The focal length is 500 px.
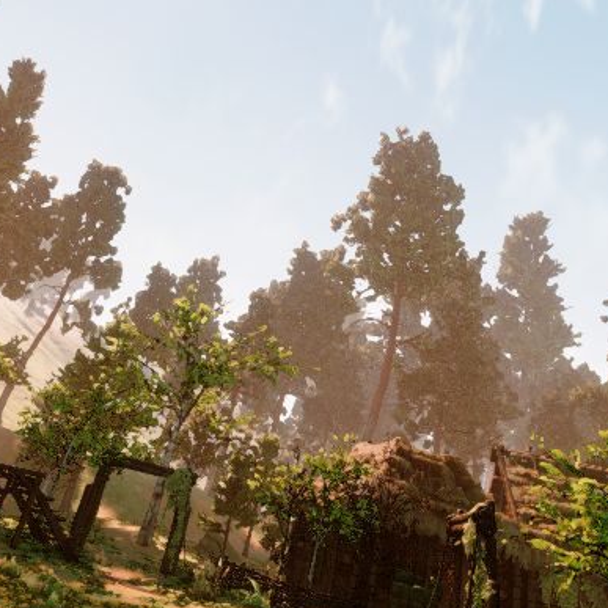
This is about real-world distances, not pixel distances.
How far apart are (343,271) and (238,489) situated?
3759cm

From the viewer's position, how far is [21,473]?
14104mm

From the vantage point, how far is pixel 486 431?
207ft

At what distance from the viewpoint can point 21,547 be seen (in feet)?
45.9

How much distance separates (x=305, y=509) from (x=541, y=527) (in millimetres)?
9102

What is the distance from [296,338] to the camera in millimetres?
72210

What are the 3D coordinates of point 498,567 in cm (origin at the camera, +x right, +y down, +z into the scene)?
(682, 931, 1820)

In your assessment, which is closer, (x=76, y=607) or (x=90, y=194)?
(x=76, y=607)

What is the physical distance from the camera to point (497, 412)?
6285cm

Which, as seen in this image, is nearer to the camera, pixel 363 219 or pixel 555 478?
pixel 555 478

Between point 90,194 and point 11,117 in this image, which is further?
point 90,194

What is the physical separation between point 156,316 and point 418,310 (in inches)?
1925

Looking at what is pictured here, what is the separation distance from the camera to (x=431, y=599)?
12387mm

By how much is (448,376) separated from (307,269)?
81.6 feet

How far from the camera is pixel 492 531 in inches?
386

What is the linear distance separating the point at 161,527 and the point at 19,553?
63.9 ft

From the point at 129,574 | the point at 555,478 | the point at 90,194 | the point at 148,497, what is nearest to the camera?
the point at 129,574

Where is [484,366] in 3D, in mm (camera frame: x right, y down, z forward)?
(19739, 6926, 56492)

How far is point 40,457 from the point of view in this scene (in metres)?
28.3

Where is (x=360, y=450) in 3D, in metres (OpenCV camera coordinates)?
(2.38, 6.28, 21.81)

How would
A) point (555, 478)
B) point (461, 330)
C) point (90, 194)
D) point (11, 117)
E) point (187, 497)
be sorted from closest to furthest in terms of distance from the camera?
point (187, 497) → point (555, 478) → point (11, 117) → point (90, 194) → point (461, 330)

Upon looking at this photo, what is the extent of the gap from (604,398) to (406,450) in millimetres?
51324

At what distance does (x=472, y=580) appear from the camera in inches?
373
